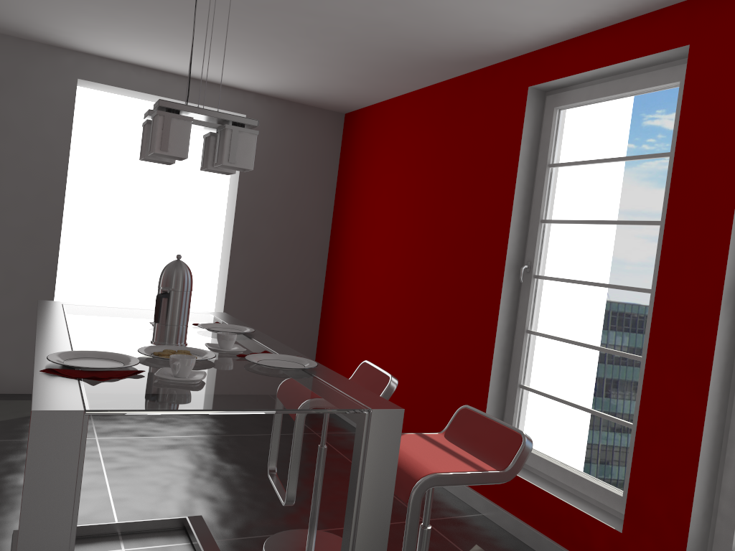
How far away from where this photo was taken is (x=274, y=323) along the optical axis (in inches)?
222

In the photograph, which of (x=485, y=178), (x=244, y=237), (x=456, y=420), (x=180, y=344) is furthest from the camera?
(x=244, y=237)

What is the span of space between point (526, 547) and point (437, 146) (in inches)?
100

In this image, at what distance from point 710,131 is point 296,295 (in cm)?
383

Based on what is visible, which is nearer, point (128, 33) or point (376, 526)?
point (376, 526)

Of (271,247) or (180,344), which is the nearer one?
(180,344)

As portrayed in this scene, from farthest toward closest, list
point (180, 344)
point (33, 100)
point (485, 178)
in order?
point (33, 100) → point (485, 178) → point (180, 344)

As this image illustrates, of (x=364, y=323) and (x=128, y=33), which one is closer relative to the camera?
(x=128, y=33)

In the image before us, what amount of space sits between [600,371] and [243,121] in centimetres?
211

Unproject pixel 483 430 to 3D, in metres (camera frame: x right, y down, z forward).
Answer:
(0.40, 0.53, 2.19)

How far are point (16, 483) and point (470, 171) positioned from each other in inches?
120

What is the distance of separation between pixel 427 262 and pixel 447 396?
918 mm

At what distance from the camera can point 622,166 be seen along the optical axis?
3085 millimetres

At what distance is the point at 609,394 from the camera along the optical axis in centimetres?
303

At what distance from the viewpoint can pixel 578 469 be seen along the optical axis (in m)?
3.15

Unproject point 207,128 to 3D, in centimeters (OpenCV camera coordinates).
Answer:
(-53, -49, 211)

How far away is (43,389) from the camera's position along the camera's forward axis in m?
1.32

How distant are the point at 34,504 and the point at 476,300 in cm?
293

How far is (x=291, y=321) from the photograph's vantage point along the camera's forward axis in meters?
5.72

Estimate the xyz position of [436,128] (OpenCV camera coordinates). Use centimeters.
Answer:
(48, -101, 437)

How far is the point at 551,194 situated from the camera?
350 cm

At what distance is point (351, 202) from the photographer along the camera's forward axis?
548 cm

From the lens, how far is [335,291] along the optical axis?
5.60 m
